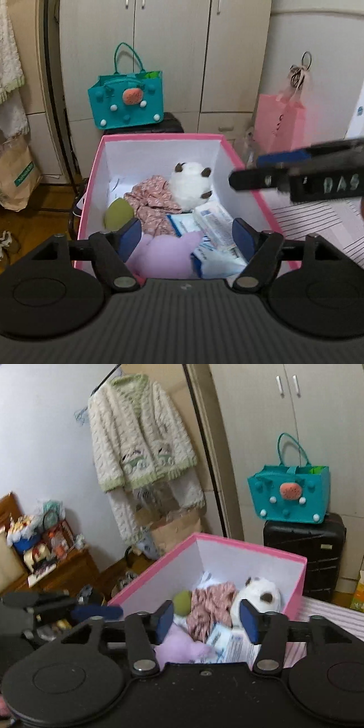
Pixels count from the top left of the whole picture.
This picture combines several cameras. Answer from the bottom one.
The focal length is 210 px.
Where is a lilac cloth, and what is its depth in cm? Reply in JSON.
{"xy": [181, 647], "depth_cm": 25.0}
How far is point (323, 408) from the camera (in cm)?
56.0
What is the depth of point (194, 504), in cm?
128.6
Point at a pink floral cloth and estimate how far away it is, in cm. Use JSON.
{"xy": [211, 608], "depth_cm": 30.5}
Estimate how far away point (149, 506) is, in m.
1.541
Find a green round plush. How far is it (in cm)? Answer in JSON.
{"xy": [182, 600], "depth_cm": 33.3}
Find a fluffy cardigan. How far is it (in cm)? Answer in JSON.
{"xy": [141, 442], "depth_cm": 88.5}
